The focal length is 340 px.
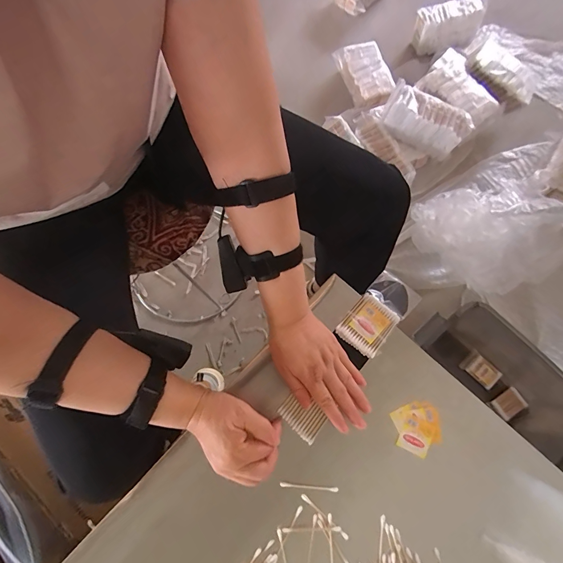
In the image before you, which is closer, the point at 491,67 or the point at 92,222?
the point at 92,222

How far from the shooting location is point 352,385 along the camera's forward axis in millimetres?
430

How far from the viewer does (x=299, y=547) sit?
1.319 feet

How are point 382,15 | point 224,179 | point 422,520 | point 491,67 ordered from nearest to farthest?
point 224,179 → point 422,520 → point 491,67 → point 382,15

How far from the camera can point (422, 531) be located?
0.41m

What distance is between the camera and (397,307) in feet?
1.57

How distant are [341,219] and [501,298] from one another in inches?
24.69

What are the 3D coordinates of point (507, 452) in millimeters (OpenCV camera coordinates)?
(284, 215, 422)

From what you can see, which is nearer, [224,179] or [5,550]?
[224,179]

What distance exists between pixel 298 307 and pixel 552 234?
0.81 metres

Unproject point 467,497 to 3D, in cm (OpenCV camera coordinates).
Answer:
(23.0, 26.7, 41.6)

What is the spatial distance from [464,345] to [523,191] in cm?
41.1

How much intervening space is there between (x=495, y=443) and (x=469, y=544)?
121 millimetres

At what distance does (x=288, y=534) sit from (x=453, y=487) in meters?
0.21

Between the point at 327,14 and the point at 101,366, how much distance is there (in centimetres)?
131.1

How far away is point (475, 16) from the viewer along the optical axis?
1.05m

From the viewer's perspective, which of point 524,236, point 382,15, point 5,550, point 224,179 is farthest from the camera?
point 382,15

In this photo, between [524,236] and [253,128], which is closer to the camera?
[253,128]

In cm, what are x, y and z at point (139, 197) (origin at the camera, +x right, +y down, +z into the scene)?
(-23.0, -13.6, 54.5)

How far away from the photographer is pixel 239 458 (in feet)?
1.21

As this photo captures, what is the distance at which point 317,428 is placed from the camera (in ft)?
1.42

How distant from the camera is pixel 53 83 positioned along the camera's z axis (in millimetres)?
220

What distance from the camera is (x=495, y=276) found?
882mm
